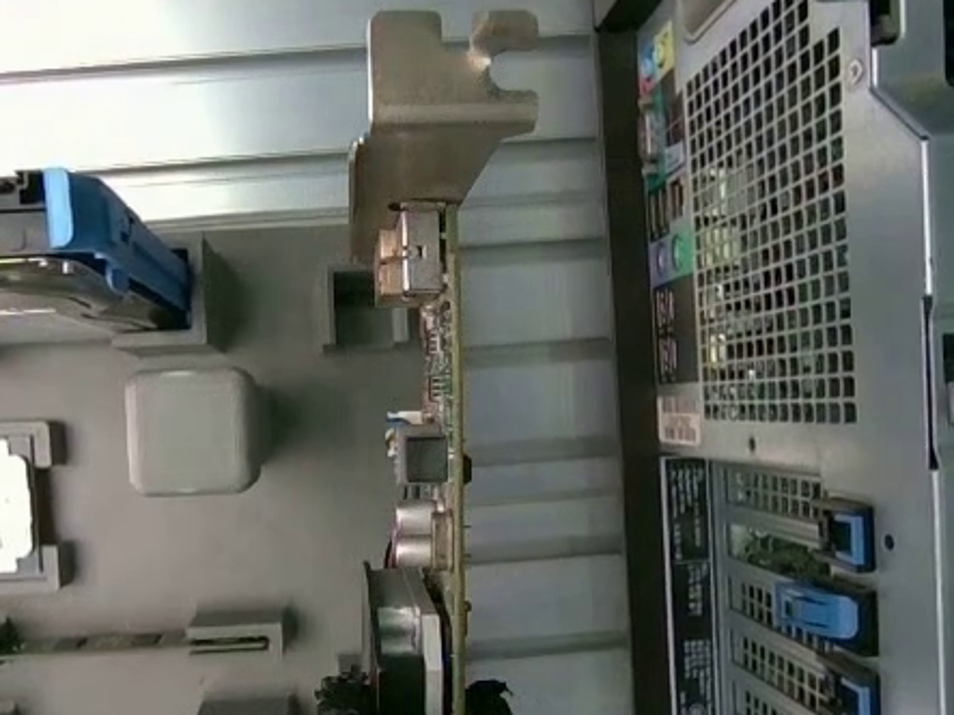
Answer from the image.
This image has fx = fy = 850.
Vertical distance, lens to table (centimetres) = 33.9
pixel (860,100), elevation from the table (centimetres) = 14.8
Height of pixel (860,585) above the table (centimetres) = 14.1
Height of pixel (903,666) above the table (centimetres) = 15.4
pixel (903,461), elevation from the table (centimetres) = 15.7
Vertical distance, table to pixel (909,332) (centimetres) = 16.0
